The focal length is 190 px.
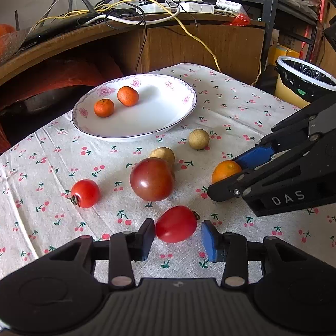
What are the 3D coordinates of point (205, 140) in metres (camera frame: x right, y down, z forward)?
(0.043, -0.032, 0.221)

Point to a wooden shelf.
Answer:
[78,33]

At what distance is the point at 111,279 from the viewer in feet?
0.195

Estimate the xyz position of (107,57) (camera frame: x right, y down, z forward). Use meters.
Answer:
(-0.180, -0.324, 0.478)

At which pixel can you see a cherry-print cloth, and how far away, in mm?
(241, 108), 292 mm

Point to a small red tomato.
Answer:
(176, 223)

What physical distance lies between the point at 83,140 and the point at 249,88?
31.6cm

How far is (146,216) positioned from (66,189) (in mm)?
99

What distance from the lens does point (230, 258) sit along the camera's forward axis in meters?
0.073

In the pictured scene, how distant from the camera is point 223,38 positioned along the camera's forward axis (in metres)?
0.425

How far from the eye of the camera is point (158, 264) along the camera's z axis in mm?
142

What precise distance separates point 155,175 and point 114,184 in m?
0.062

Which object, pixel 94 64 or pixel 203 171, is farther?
pixel 94 64

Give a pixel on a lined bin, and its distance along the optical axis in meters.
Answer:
(305, 77), 0.423 meters

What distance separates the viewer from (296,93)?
49.2cm

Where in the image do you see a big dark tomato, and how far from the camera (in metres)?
(151, 179), 0.162 metres

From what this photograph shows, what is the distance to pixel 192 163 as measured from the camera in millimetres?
218

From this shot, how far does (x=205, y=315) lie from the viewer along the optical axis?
0.042 m

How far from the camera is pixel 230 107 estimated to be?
0.972 feet

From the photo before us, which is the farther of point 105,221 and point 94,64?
point 94,64

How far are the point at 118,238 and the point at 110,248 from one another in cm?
1.1

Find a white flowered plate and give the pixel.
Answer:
(166, 121)
